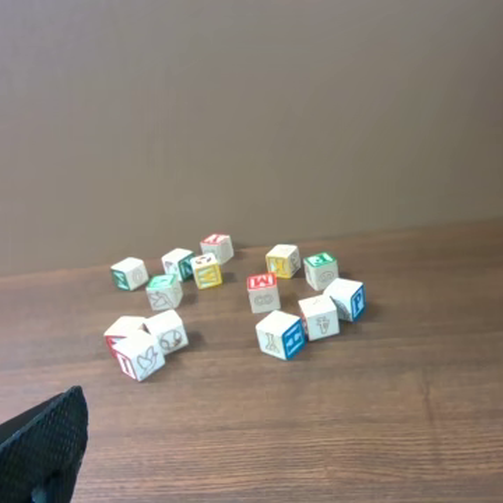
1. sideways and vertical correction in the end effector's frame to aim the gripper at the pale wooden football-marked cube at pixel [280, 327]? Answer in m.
0.025 m to the left / 0.159 m down.
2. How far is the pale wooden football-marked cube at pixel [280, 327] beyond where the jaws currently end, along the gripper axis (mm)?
267 mm.
